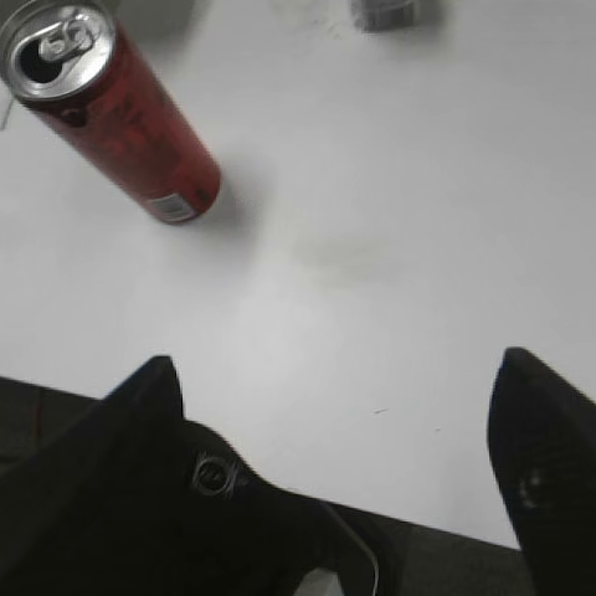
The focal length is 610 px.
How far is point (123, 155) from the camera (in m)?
0.30
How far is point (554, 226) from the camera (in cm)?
34.4
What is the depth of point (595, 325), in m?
0.33
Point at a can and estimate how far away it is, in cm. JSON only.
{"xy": [70, 62], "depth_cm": 25.3}
